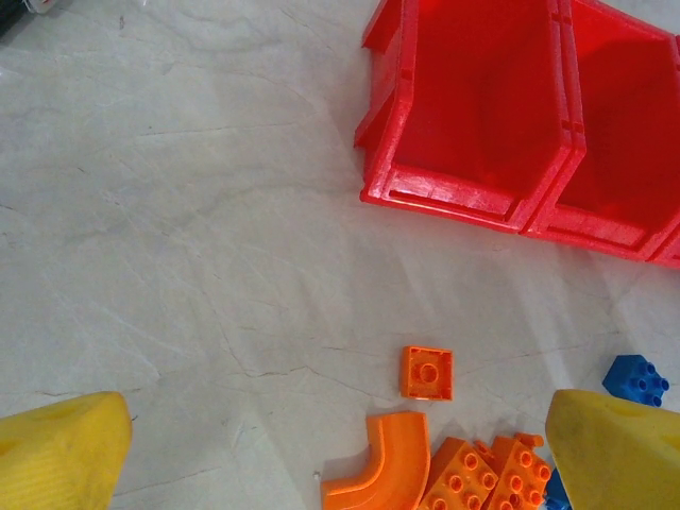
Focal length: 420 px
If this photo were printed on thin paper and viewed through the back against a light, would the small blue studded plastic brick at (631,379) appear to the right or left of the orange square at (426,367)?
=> left
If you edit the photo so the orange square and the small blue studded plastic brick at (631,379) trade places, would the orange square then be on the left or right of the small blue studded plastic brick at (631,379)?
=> right
